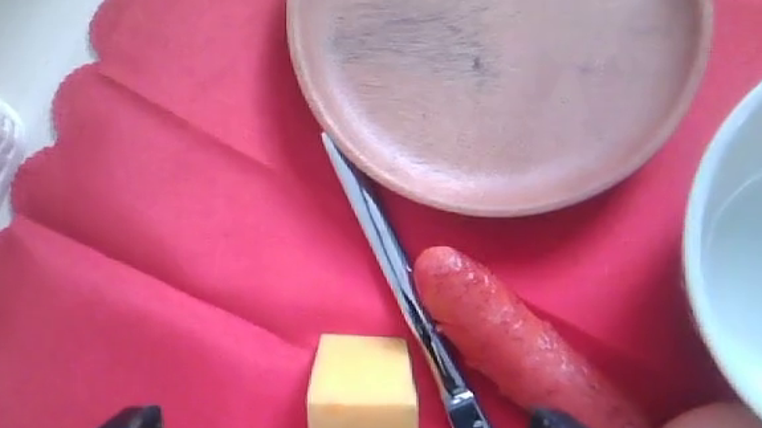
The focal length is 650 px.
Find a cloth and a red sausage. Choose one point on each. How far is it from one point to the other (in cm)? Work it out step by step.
Cloth: at (180, 253), depth ≈ 24.7 cm
Red sausage: at (505, 342), depth ≈ 21.7 cm
Offset in the image plane ≈ 11.9 cm
Depth offset = 24.7 - 21.7 = 3.0 cm
Straight-line distance = √(offset in the image plane² + depth offset²) = √(11.9² + 3.0²) = 12.3 cm
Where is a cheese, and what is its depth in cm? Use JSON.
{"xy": [361, 399], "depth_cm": 19.8}
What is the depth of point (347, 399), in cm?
19.9
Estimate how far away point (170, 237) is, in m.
0.248
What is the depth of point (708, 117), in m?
0.242
